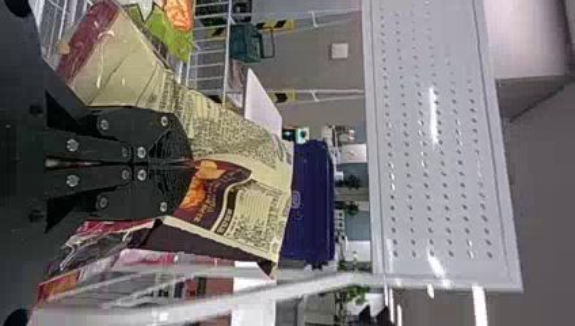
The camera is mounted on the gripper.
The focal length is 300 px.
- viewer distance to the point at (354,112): 2.57m
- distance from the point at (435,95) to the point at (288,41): 2.20m
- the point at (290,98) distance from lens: 2.26m
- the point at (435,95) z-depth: 0.46m
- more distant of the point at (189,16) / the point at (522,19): the point at (522,19)
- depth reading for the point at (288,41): 2.45m
